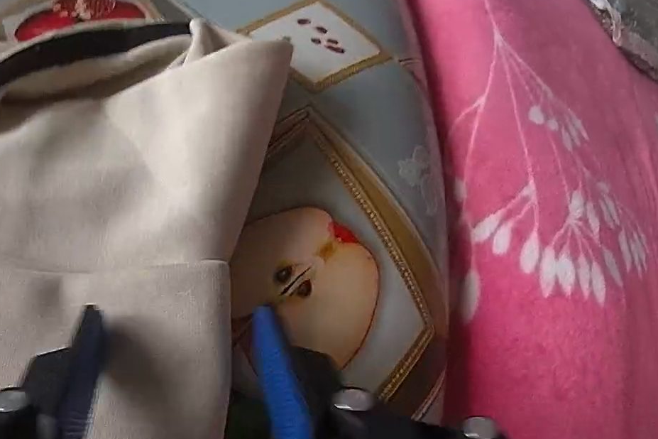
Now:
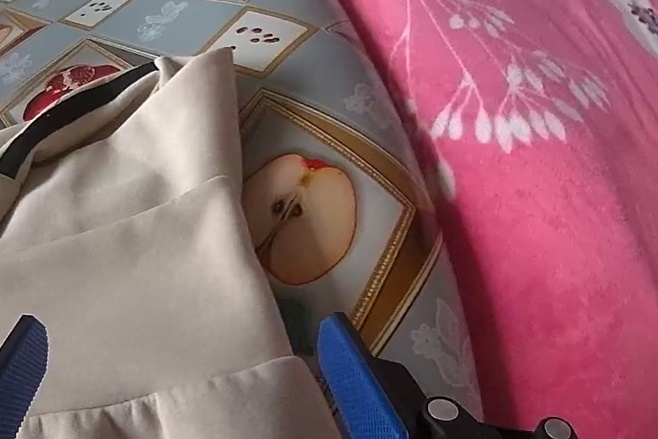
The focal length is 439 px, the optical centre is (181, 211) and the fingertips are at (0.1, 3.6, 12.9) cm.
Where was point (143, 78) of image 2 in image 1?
[170, 39]
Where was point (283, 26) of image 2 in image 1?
[353, 38]
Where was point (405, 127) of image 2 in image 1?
[448, 214]
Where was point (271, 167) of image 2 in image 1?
[290, 216]
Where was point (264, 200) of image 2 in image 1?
[268, 260]
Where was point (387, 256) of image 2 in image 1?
[388, 385]
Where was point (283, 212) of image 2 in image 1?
[287, 285]
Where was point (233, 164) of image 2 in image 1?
[244, 189]
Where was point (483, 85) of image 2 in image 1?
[544, 204]
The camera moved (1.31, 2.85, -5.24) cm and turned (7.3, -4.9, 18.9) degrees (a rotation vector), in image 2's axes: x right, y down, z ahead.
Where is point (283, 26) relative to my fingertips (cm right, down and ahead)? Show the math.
Match in image 1: (353, 38)
Lens distortion: large, but it has little effect on this depth
With the camera's turn undone = (353, 38) rotated by (-7.3, 4.9, -18.9) degrees = (331, 44)
Shift in x = 331 − 283 = 48 px
Pixels from centre = 331 − 181 = 150 px
Depth = (focal length × move right − pixels from centre × move ahead) / shift = (439 × 1.31 − 150 × (-5.24)) / 48 = (575.09 − (-786)) / 48 = 1361.09 / 48 = 28.4 cm
Right of the camera ≈ 7.2 cm
Down from the camera ≈ -13.0 cm
Offset = (right, down, depth) − fingertips = (7.2, -13.0, 28.4) − (0.1, 3.6, 12.9) = (7.1, -16.6, 15.5) cm
Would closing now pinch that exact spot? no
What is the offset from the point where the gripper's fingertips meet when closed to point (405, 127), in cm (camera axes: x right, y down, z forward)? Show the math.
Match in image 1: (448, 214)
Lens distortion: large, but it has little effect on this depth
With the camera's turn undone = (448, 214) rotated by (-7.3, 4.9, -18.9) degrees = (495, 173)
Shift in x = 495 − 405 = 90 px
Pixels from centre = 495 − 181 = 314 px
Depth = (focal length × move right − pixels from centre × move ahead) / shift = (439 × 1.31 − 314 × (-5.24)) / 90 = (575.09 − (-1645.36)) / 90 = 2220.45 / 90 = 24.7 cm
Right of the camera ≈ 14.1 cm
Down from the camera ≈ -5.3 cm
Offset = (right, down, depth) − fingertips = (14.1, -5.3, 24.7) − (0.1, 3.6, 12.9) = (14.0, -8.9, 11.8) cm
Would closing now pinch that exact spot? no
